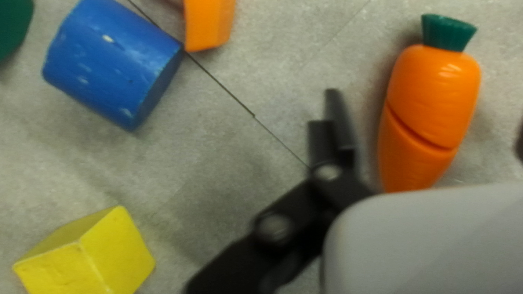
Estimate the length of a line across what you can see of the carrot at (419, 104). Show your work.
Physical span: about 3.3 cm
Opposite edges: (386, 97), (471, 117)
Span in pixels = sqrt((471 - 386)^2 + (117 - 97)^2) = 87 px
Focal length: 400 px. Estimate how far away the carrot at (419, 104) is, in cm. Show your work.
Distance = focal length * physical span / span in pixels = 400 * 3.3 / 87 = 15.2 cm
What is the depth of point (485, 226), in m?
0.074
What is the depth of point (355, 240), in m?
0.074
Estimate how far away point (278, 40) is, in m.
0.175
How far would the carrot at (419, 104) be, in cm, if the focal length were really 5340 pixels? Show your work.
Distance = focal length * physical span / span in pixels = 5340 * 3.3 / 87 = 202.6 cm
